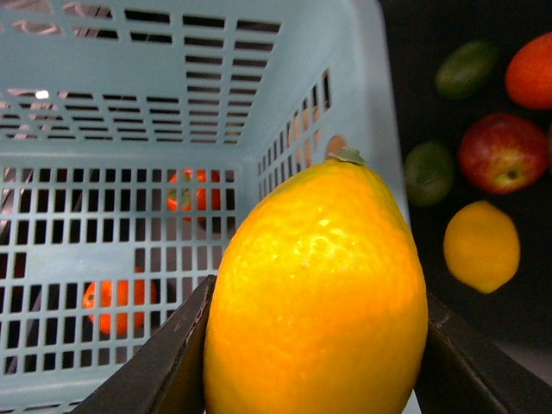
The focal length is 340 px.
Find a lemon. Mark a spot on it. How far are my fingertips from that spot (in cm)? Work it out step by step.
Where the fingertips would meet: pixel (303, 288), depth ≈ 10.0 cm
Lemon: pixel (315, 294), depth ≈ 6.7 cm
Forward = object depth - fingertip depth = 6.7 - 10.0 = -3.3 cm
Right of the fingertips ≈ 0.0 cm
Down from the fingertips ≈ -0.6 cm
Straight-line distance = √(forward² + right² + down²) = √((-3.3)² + 0.0² + (-0.6)²) = 3.4 cm
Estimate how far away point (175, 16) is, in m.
0.185
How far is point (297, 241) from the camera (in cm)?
7.0
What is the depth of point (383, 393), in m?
0.067
